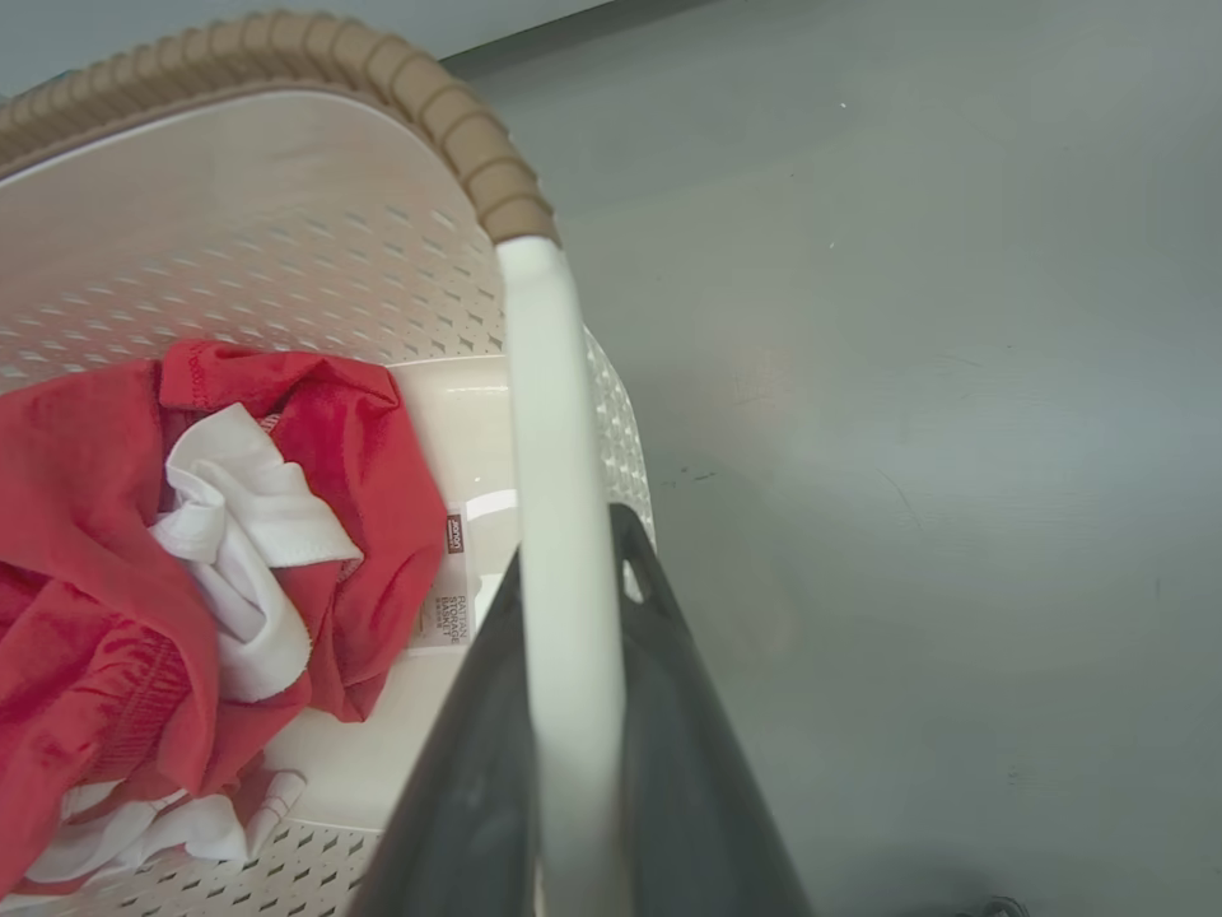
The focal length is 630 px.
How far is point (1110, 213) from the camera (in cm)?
31.6
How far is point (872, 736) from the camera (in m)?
0.336
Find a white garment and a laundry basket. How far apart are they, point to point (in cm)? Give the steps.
White garment: at (250, 524), depth ≈ 19.3 cm
Laundry basket: at (256, 189), depth ≈ 14.7 cm
Gap across the image ≈ 8.6 cm
Depth gap = 19.3 - 14.7 = 4.6 cm
Straight-line distance = √(gap across the image² + depth gap²) = √(8.6² + 4.6²) = 9.8 cm
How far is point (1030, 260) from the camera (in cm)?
33.0
